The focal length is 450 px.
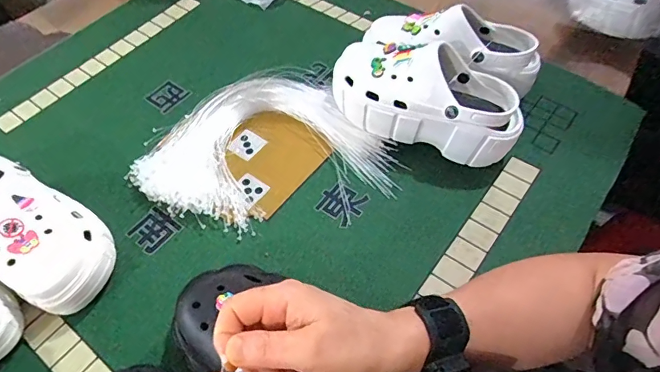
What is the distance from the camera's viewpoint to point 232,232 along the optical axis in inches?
21.95

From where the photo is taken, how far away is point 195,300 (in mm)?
429

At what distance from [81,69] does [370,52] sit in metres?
0.493

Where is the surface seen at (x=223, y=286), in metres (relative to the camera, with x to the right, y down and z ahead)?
(-0.106, 0.099, 0.441)

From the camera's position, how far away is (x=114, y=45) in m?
0.781

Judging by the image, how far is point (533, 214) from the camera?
22.65 inches

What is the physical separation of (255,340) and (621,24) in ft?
2.549

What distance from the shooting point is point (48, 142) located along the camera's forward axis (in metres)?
0.660

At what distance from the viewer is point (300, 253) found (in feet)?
1.793

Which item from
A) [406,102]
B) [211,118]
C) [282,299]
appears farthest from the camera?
[211,118]

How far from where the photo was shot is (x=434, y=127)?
56.6 centimetres

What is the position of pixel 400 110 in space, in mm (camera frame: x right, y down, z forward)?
(89, -96, 564)

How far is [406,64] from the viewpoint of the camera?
56.8cm

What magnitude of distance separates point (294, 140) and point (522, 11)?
1.623 feet

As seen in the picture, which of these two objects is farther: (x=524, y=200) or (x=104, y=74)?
(x=104, y=74)

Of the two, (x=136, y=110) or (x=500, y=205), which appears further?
(x=136, y=110)

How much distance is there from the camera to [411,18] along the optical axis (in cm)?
64.4

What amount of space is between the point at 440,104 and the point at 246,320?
0.372 metres

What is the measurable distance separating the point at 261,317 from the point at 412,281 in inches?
10.40

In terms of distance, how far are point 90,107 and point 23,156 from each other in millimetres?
121

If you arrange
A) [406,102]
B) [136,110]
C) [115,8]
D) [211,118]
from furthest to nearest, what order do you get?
[115,8] → [136,110] → [211,118] → [406,102]

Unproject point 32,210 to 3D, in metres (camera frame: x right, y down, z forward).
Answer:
(-0.332, 0.028, 0.497)
